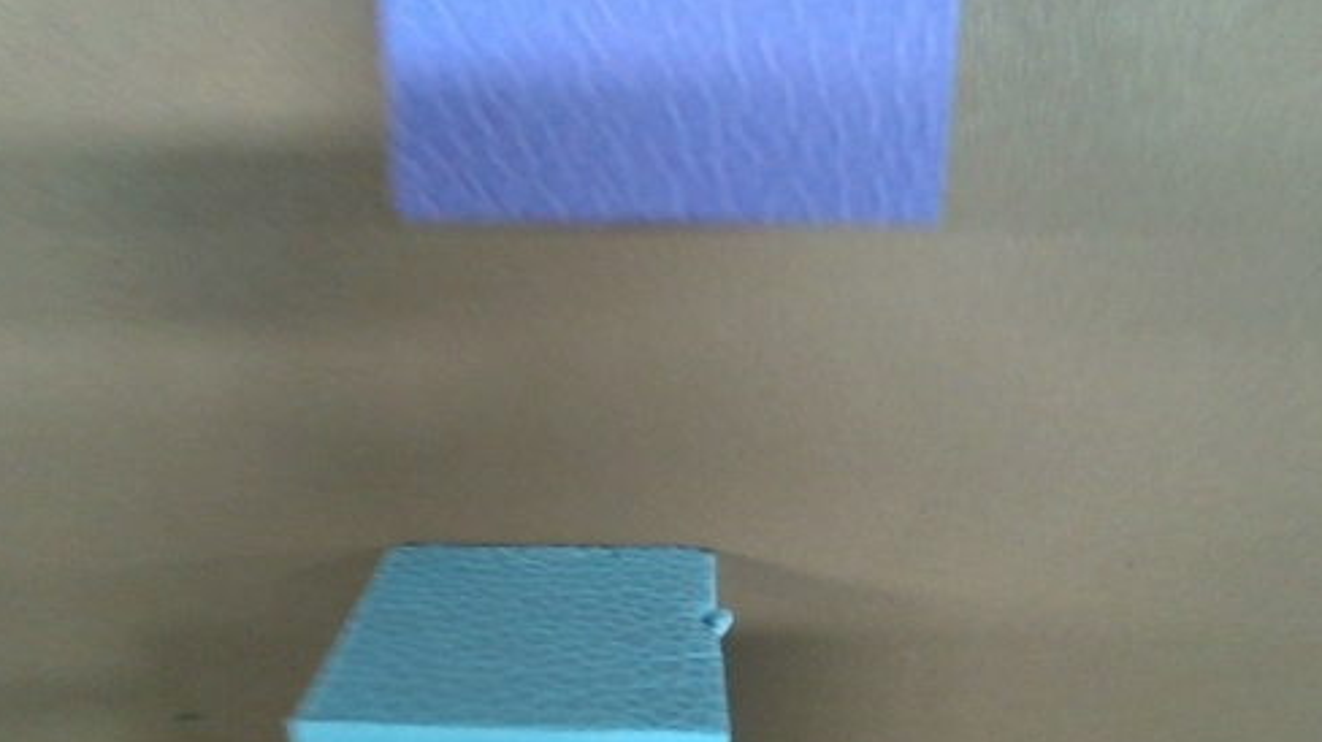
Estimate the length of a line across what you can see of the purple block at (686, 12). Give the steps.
Physical size ≈ 7.1 cm
Edges: (380, 12), (960, 12)
Size in pixels = 960 - 380 = 580 px
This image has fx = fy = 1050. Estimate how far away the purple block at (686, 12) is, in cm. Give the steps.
Depth = focal length * physical size / size in pixels = 1050 * 7.1 / 580 = 12.9 cm
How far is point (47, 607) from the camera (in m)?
0.21
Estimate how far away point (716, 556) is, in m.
0.19
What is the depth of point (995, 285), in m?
0.17
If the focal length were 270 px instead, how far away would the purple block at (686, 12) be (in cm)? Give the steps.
Depth = focal length * physical size / size in pixels = 270 * 7.1 / 580 = 3.3 cm
